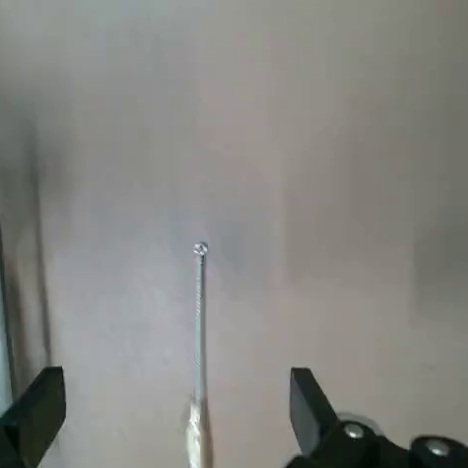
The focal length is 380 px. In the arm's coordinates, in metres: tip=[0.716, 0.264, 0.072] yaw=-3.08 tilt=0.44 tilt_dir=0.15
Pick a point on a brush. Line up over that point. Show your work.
Brush: at (198, 326)
Going straight down, the gripper lands at: (239, 315)
Gap right in the image ≈ -0.027 m
Gap up in the image ≈ -0.011 m
Image right, in the arm's axes = (cos(yaw), sin(yaw)) = (cos(-3.08), sin(-3.08)) = (-0.998, -0.062)
Image up, in the arm's axes = (-sin(yaw), cos(yaw)) = (0.062, -0.998)
Move = gap right * image right + gap up * image up = -0.027 * (-0.998, -0.062) + (-0.011) * (0.062, -0.998) = (0.026, 0.013) m
Target = tip + move = (0.716, 0.264) + (0.026, 0.013) = (0.742, 0.277) m
Length of the move = sqrt(0.026^2 + 0.013^2) = 0.029 m
Lined up to begin with (within 0.02 m)? 0.029 >= 0.02, so no
